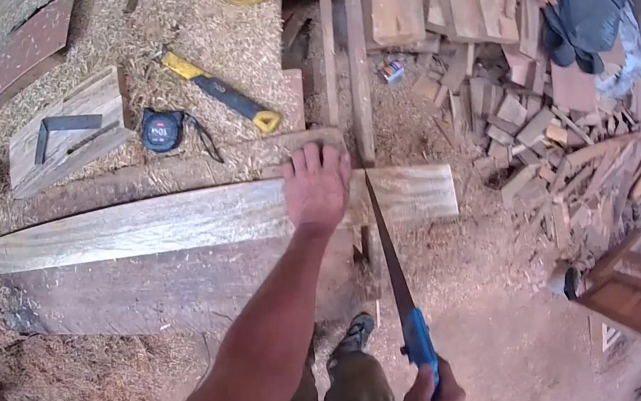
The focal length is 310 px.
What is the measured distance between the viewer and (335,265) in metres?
0.572

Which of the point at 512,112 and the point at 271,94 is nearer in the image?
the point at 271,94

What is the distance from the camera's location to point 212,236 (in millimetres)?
524

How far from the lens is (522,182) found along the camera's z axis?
3.104 feet

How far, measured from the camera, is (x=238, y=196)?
0.526 metres

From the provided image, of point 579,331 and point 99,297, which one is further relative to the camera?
point 579,331

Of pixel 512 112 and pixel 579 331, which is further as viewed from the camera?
pixel 579 331

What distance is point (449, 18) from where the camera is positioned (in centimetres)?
57.6

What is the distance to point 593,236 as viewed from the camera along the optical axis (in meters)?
1.180

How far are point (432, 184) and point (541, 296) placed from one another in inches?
52.63

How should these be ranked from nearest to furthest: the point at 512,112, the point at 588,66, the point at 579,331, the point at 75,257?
1. the point at 75,257
2. the point at 588,66
3. the point at 512,112
4. the point at 579,331

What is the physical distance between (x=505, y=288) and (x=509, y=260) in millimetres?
263

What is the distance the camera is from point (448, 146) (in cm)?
99.6

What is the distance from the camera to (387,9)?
563mm

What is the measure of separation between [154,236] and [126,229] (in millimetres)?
65

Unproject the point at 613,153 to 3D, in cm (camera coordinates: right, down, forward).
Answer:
(123.3, -25.5, 87.2)

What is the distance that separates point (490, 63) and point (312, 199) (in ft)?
3.193

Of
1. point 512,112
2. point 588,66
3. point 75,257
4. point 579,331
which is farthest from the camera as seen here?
point 579,331

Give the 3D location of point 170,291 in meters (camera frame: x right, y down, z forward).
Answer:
(-0.304, 0.170, 0.551)

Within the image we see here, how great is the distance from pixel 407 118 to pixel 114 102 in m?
0.905

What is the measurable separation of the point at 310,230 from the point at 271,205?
0.116 meters

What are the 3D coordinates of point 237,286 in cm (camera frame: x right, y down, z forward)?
(-16.1, 16.0, 56.6)

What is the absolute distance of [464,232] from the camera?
100.2cm
